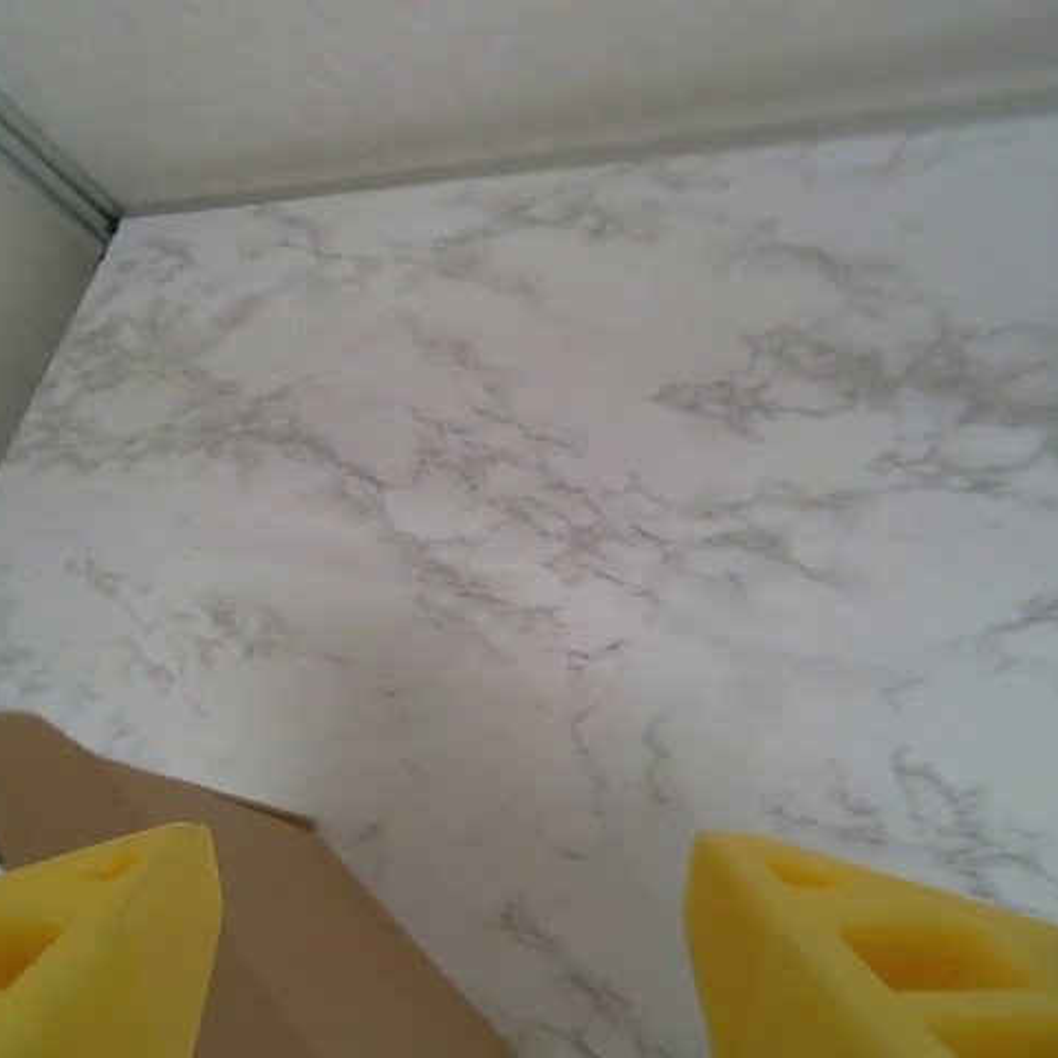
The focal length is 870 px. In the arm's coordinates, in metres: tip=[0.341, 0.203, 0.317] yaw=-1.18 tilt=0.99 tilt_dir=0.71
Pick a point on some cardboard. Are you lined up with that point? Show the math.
Cardboard: at (318, 975)
Going straight down, the gripper lands at: (802, 959)
Gap right in the image: about -0.145 m
Gap up in the image: about -0.006 m
Image right, in the arm's axes = (cos(yaw), sin(yaw)) = (cos(-1.18), sin(-1.18)) = (0.381, -0.925)
Image up, in the arm's axes = (-sin(yaw), cos(yaw)) = (0.925, 0.381)
Move = gap right * image right + gap up * image up = -0.145 * (0.381, -0.925) + (-0.006) * (0.925, 0.381) = (-0.061, 0.132) m
Goal = tip + move = (0.341, 0.203) + (-0.061, 0.132) = (0.280, 0.335) m
Distance to move = sqrt((-0.061)^2 + 0.132^2) = 0.145 m
Lined up (within 0.02 m)? 0.145 >= 0.02, so no
